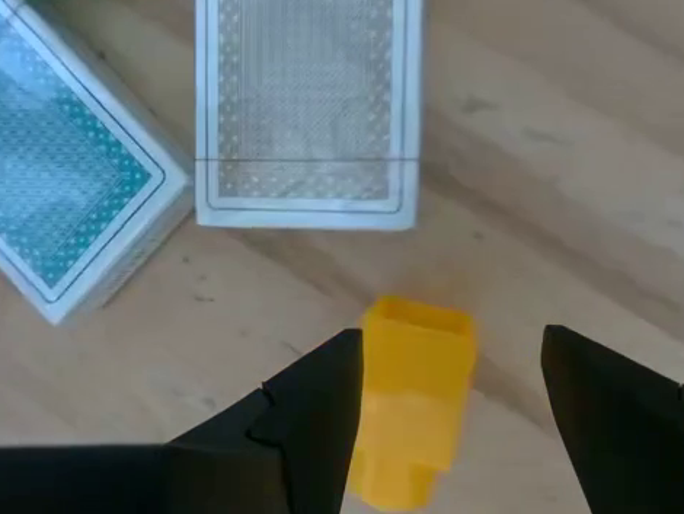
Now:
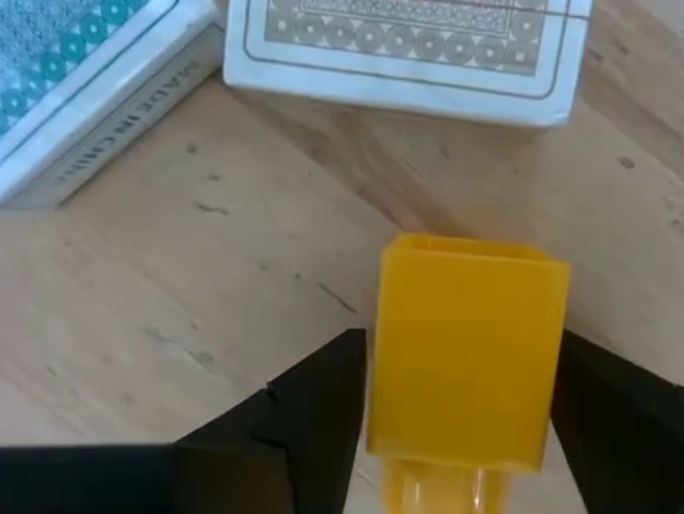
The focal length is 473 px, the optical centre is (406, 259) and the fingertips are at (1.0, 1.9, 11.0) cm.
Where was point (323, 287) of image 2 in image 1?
[288, 345]
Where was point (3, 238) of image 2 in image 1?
[69, 336]
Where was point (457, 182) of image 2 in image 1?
[365, 263]
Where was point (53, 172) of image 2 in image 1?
[98, 290]
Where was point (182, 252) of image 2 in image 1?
[188, 331]
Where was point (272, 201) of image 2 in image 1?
[244, 289]
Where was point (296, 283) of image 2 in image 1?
[267, 343]
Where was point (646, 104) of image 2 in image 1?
[483, 193]
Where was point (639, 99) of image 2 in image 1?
[478, 191]
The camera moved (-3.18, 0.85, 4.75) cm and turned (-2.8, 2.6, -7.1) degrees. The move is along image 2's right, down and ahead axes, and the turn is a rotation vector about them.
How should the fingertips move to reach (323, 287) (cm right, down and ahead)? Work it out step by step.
In image 1: (288, 345)
Lens distortion: small
Corrected for the turn = (288, 345) rotated by (2.8, -2.6, 7.1) degrees = (257, 306)
Disparity in x = 257 - 323 = -66 px
Pixels from centre = 257 - 406 = -149 px
Depth = (focal length * move right - pixels from centre * move ahead) / disparity = (473 * (-3.18) - (-149) * 4.75) / (-66) = (-1504.14 - (-707.75)) / (-66) = -796.39 / (-66) = 12.1 cm
Right of the camera = (x - centre x) * depth / focal length = (323 - 406) * 12.1 / 473 = -2.1 cm
Down from the camera = (y - centre y) * depth / focal length = (287 - 259) * 12.1 / 473 = 0.7 cm
From the fingertips = (right, down, depth) - fingertips = (-2.1, 0.7, 12.1) - (1.0, 1.9, 11.0) = (-3.1, -1.2, 1.1) cm
Between the fingers? maybe
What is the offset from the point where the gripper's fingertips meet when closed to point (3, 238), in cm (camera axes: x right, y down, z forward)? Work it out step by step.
In image 1: (69, 336)
Lens distortion: small
Corrected for the turn = (69, 336) rotated by (2.8, -2.6, 7.1) degrees = (31, 270)
Disparity in y = 270 - 238 = 32 px
Pixels from centre = 270 - 259 = 11 px
Depth = (focal length * move down - pixels from centre * move ahead) / disparity = (473 * 0.85 - 11 * 4.75) / 32 = (402.05 - 52.25) / 32 = 349.8 / 32 = 10.9 cm
Right of the camera = (x - centre x) * depth / focal length = (3 - 406) * 10.9 / 473 = -9.3 cm
Down from the camera = (y - centre y) * depth / focal length = (238 - 259) * 10.9 / 473 = -0.5 cm
From the fingertips = (right, down, depth) - fingertips = (-9.3, -0.5, 10.9) - (1.0, 1.9, 11.0) = (-10.3, -2.4, -0.1) cm
Between the fingers? no
